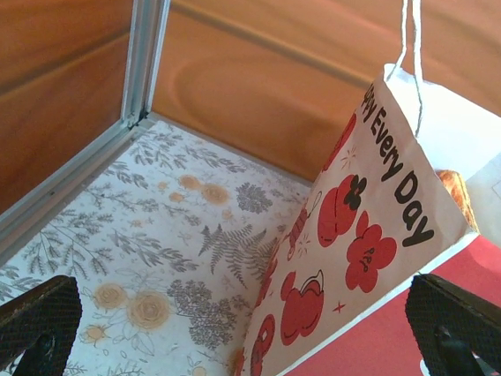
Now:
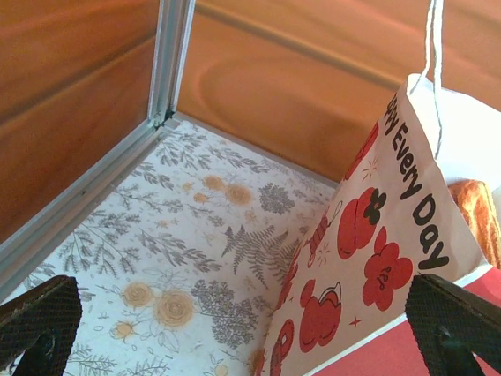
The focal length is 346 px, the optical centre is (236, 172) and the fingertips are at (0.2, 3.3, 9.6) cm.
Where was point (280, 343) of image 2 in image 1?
[261, 340]
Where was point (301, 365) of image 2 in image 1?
[283, 359]
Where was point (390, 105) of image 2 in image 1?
[367, 94]
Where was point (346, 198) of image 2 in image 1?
[325, 188]
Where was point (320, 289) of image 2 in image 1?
[301, 280]
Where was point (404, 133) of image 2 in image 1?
[382, 117]
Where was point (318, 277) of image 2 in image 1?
[299, 268]
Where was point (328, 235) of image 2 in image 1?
[308, 226]
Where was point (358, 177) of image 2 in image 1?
[337, 167]
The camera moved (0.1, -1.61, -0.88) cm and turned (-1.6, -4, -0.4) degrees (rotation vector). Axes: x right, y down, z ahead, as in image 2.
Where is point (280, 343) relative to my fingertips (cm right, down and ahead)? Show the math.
In image 1: (261, 340)
Lens distortion: small, but the parallax is too slight for a reliable depth
Depth: about 29.4 cm
Right of the camera: about 3.8 cm
Down from the camera: about 14.7 cm
Offset = (right, down, depth) - fingertips = (3.8, 14.7, 29.4) - (0.2, 3.3, 9.6) = (3.6, 11.4, 19.8) cm
Between the fingers? no
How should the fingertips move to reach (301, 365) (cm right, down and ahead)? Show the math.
In image 1: (283, 359)
Lens distortion: small
Without the rotation = (283, 359) rotated by (1.6, 4, 0.4) degrees = (306, 349)
Parallax in y = 349 - 365 = -16 px
Pixels from centre = 349 - 172 = 177 px
Depth = (focal length * move down - pixels from centre * move ahead) / parallax = (346 * (-1.61) - 177 * (-0.88)) / (-16) = (-557.06 - (-155.76)) / (-16) = -401.3 / (-16) = 25.1 cm
Right of the camera: about 4.7 cm
Down from the camera: about 14.2 cm
Offset = (right, down, depth) - fingertips = (4.7, 14.2, 25.1) - (0.2, 3.3, 9.6) = (4.5, 10.9, 15.5) cm
Between the fingers? no
